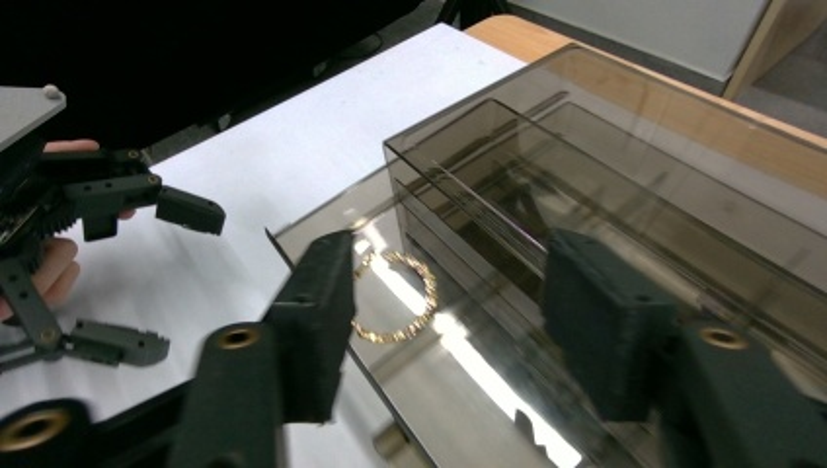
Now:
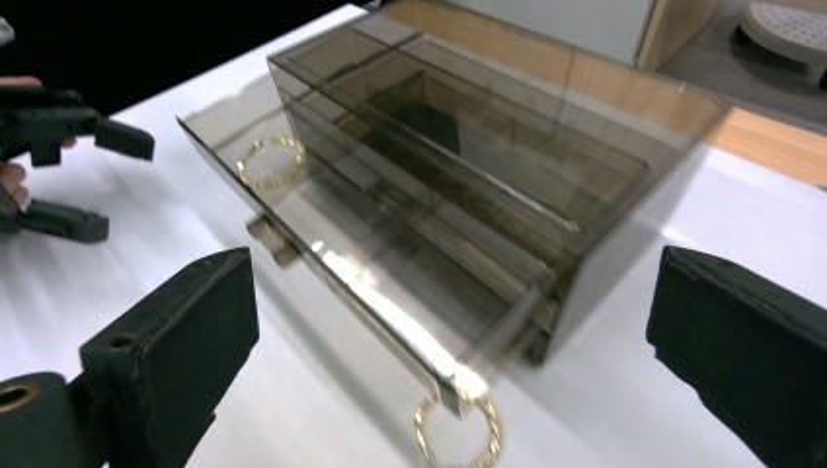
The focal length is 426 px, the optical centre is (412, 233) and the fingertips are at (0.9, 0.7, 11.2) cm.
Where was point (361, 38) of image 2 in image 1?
[501, 109]
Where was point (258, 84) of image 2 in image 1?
[370, 178]
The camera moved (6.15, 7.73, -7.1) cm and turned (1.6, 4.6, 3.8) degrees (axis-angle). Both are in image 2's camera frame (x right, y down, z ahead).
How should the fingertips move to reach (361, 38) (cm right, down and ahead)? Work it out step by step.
Same point in image 1: (501, 109)
Lens distortion: small
Without the rotation = (501, 109) rotated by (-1.6, -4.6, -3.8) degrees = (457, 119)
Disparity in x = 457 - 361 = 96 px
Pixels from centre = 457 - 412 = 45 px
Depth = (focal length × move right - pixels from centre × move ahead) / disparity = (426 × 6.15 - 45 × (-7.1)) / 96 = (2619.9 - (-319.5)) / 96 = 2939.4 / 96 = 30.6 cm
Right of the camera ≈ -3.7 cm
Down from the camera ≈ -14.2 cm
Offset = (right, down, depth) - fingertips = (-3.7, -14.2, 30.6) - (0.9, 0.7, 11.2) = (-4.6, -14.9, 19.4) cm
Would the fingertips close on that exact spot? no
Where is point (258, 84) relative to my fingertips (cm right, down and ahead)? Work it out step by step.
Same point in image 1: (370, 178)
Lens distortion: small
Without the rotation = (370, 178) rotated by (-1.6, -4.6, -3.8) degrees = (332, 194)
Disparity in y = 194 - 84 = 110 px
Pixels from centre = 194 - 233 = -39 px
Depth = (focal length × move down - pixels from centre × move ahead) / disparity = (426 × 7.73 - (-39) × (-7.1)) / 110 = (3292.98 - 276.9) / 110 = 3016.08 / 110 = 27.4 cm
Right of the camera ≈ -10.0 cm
Down from the camera ≈ -9.7 cm
Offset = (right, down, depth) - fingertips = (-10.0, -9.7, 27.4) - (0.9, 0.7, 11.2) = (-10.9, -10.4, 16.2) cm
Would the fingertips close on that exact spot? no
